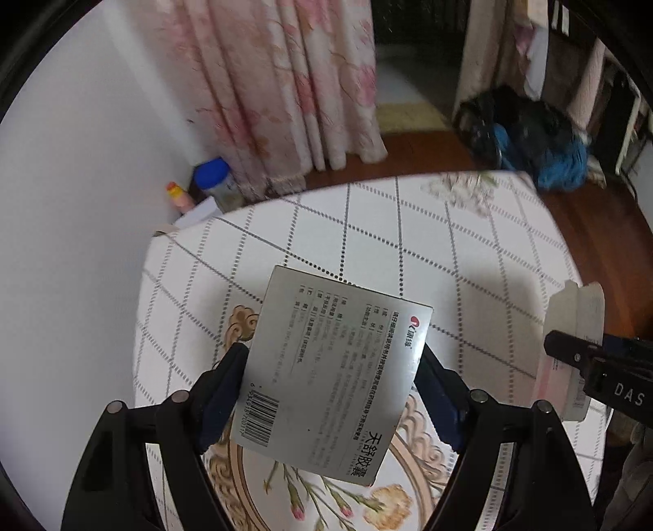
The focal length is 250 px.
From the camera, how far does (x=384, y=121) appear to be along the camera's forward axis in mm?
1024

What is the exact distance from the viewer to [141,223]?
57.5 centimetres

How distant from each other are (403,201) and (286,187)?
2.309ft

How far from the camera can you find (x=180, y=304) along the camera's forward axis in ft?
0.806

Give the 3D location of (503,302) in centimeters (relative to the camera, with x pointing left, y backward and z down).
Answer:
(-17.3, -20.4, 2.4)

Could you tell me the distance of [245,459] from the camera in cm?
17.3

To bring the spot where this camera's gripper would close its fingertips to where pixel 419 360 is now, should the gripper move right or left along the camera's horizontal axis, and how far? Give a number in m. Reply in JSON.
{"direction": "right", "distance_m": 0.035}

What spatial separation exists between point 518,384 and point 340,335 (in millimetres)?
205

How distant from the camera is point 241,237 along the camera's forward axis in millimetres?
271

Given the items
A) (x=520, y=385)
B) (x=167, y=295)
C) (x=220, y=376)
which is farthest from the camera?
(x=167, y=295)

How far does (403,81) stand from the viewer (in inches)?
49.04

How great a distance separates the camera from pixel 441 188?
267 millimetres

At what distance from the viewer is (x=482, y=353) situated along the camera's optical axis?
0.189 metres

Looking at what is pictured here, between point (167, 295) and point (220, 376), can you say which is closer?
point (220, 376)

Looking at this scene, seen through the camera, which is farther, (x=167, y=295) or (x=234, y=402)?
(x=167, y=295)

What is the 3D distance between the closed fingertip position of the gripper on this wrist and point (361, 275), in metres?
0.115

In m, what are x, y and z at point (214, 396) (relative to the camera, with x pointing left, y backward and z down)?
(0.039, -0.072, 0.040)

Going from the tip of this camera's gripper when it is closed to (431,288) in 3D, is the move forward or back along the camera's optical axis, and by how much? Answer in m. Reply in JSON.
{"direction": "forward", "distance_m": 0.090}

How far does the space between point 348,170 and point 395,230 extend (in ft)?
2.425

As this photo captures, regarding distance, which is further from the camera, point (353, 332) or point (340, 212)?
point (340, 212)

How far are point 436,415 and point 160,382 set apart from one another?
269 mm

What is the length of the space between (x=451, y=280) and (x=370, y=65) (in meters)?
0.759

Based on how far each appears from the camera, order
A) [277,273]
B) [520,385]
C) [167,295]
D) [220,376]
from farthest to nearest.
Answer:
[167,295], [520,385], [277,273], [220,376]

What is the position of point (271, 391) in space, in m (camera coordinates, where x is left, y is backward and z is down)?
(0.023, -0.092, 0.046)

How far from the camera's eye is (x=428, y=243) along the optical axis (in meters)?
0.240

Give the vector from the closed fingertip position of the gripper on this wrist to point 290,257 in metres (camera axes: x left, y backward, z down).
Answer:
(0.039, -0.121, -0.055)

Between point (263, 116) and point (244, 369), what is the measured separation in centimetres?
74.4
